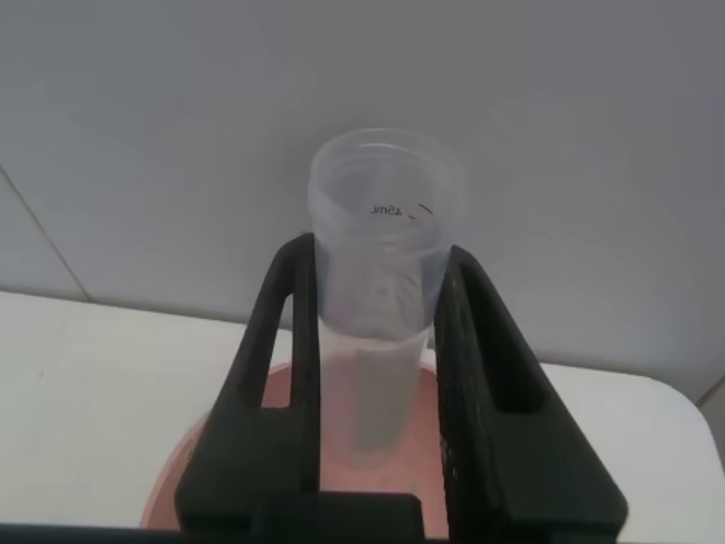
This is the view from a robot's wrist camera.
<question>how far away is the tube at [381, 289] from the camera in this shot</question>
<answer>roughly 0.112 m</answer>
<question>Less than 0.2 m between the lens and point [207, 301]? Return a boolean.</question>
<answer>false</answer>
<question>depth of point [523, 429]</question>
<answer>roughly 0.077 m</answer>
<question>What distance is point [32, 511] from the camera at?</question>
<answer>roughly 0.235 m</answer>
